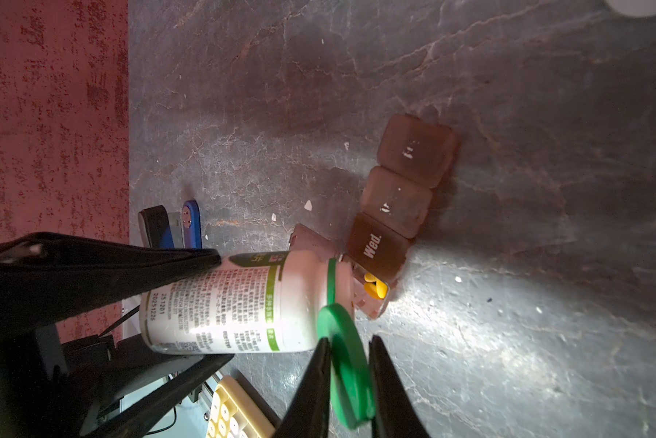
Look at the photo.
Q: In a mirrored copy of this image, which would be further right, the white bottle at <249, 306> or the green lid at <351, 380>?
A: the white bottle
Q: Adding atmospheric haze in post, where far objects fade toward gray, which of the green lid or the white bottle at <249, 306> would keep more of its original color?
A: the green lid
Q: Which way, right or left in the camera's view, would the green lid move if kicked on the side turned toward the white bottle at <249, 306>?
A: right
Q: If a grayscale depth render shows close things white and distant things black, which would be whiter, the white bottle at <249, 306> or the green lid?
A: the green lid
